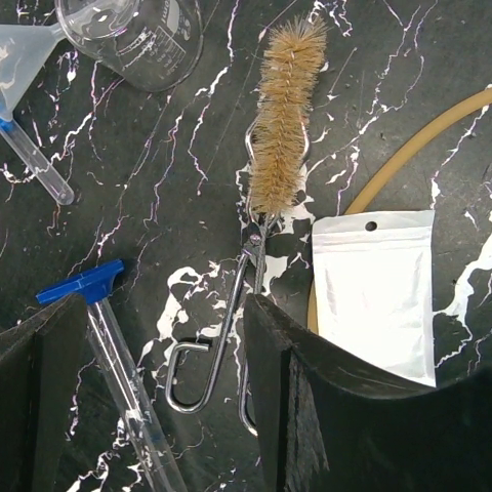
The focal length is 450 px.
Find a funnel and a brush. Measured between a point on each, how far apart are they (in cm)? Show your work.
Funnel: pixel (1, 51), depth ≈ 29.7 cm
Brush: pixel (294, 58), depth ≈ 20.7 cm
Offset across the image ≈ 18.0 cm
Depth offset = 29.7 - 20.7 = 9.0 cm
Distance = √(offset across the image² + depth offset²) = √(18.0² + 9.0²) = 20.1 cm
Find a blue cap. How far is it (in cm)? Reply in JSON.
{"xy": [89, 284], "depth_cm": 24.5}
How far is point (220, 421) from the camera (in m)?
0.277
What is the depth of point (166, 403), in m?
0.287
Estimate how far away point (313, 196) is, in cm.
24.6
